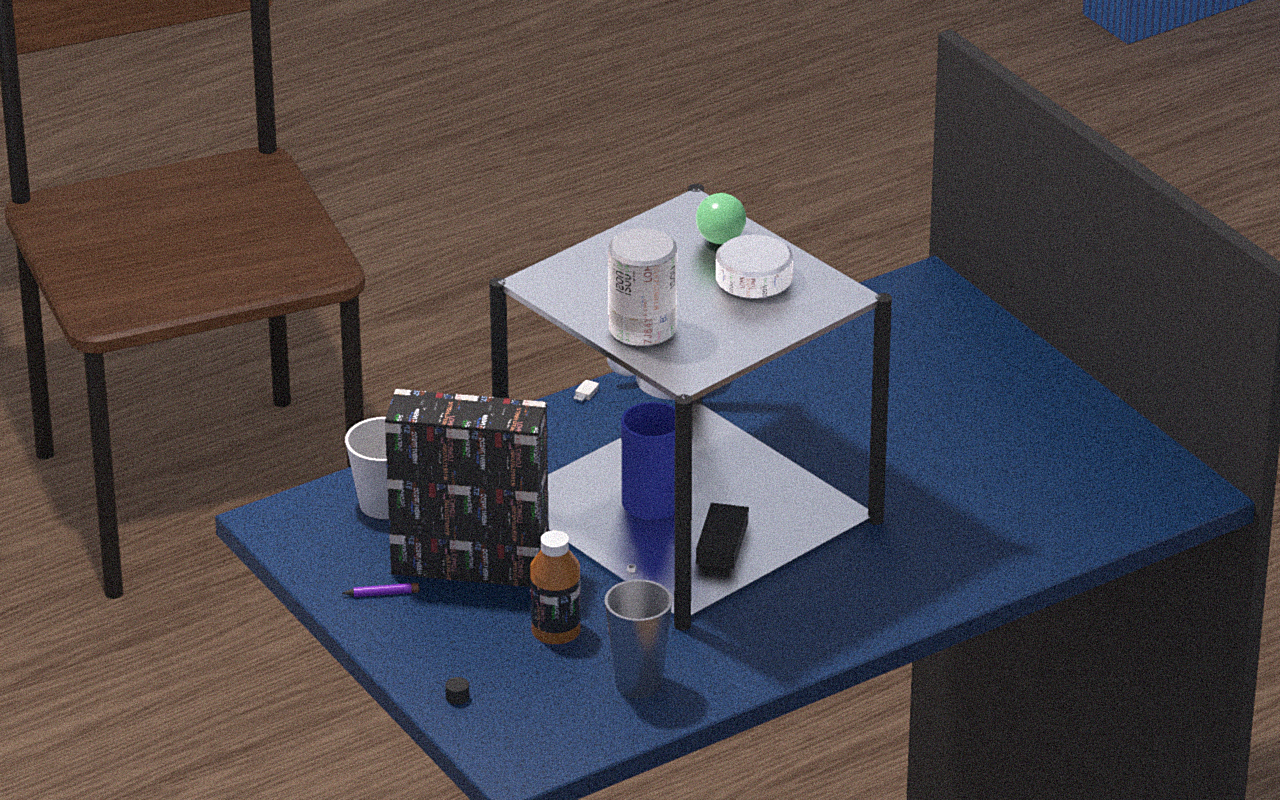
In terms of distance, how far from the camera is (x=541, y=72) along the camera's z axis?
306.01 inches

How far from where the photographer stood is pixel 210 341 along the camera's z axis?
23.226 feet

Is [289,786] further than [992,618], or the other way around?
[289,786]

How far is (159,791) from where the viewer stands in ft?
20.204

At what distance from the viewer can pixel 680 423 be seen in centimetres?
475.1

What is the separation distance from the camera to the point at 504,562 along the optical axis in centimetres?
495.9

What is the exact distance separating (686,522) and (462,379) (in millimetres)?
2196

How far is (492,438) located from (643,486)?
0.810 ft

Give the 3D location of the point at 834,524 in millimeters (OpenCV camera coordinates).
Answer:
(221, 141, 5056)

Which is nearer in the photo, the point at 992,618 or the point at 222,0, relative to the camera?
the point at 992,618

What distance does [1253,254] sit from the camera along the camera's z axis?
16.281 ft

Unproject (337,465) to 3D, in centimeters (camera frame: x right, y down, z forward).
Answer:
(-46.1, 10.0, 679.8)

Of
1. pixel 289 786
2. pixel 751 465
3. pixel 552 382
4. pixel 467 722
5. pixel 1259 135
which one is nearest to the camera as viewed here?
pixel 467 722

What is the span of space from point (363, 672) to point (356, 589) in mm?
132

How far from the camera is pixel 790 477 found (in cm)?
513.2

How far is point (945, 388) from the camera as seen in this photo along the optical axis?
529.6 cm

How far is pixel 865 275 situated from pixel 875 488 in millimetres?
2217
